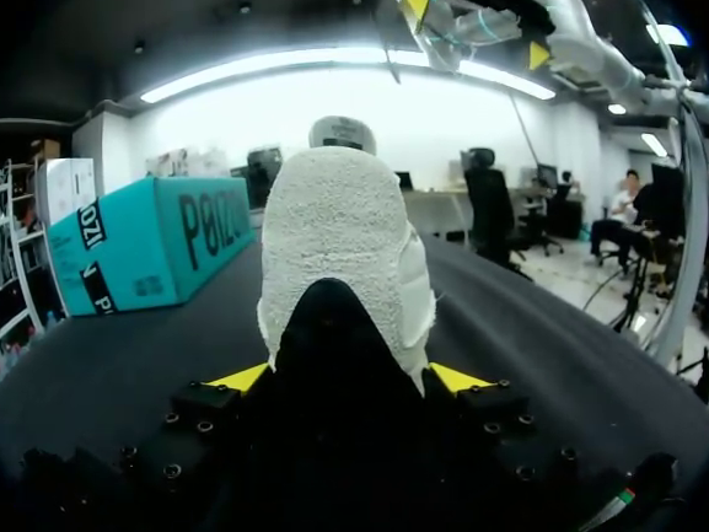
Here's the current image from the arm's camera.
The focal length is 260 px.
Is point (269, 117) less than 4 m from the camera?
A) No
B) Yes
B
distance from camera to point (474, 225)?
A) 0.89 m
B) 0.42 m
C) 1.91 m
C
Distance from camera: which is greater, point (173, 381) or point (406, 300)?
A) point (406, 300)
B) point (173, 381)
B
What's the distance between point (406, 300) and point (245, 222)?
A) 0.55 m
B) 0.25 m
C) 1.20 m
A
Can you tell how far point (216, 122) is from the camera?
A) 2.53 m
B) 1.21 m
A
